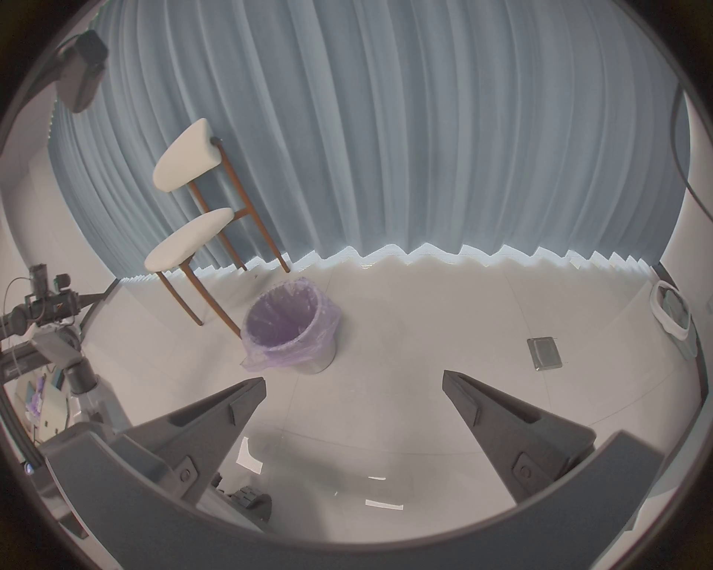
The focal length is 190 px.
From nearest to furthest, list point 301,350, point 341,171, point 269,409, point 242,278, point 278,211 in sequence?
point 301,350 → point 269,409 → point 341,171 → point 278,211 → point 242,278

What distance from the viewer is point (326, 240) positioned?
2.964ft

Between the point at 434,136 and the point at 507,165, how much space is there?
0.289m

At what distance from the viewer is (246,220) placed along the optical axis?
2.876 feet

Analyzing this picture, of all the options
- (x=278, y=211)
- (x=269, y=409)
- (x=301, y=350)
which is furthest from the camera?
(x=278, y=211)

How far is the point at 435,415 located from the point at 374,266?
26.08 inches

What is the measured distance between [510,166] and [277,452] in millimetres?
1211

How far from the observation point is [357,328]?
2.262 ft

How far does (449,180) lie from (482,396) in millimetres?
767

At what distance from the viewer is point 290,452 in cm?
42.0

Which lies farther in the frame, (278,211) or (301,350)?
(278,211)

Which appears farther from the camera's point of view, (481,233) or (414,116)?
(481,233)

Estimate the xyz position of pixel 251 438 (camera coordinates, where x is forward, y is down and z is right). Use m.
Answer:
(0.453, 0.476, -0.324)

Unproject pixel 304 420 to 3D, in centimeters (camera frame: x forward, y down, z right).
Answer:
(48.6, 39.7, -15.3)

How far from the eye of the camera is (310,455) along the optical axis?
0.411 m

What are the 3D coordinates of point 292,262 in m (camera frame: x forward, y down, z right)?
(1.000, -0.125, -0.343)

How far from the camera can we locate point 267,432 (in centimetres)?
46.4

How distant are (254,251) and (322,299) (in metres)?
0.826

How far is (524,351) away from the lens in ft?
1.608

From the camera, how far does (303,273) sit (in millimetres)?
983

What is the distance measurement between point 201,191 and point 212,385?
2.937ft

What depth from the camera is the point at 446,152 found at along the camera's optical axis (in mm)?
554

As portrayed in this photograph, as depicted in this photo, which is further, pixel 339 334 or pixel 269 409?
pixel 339 334
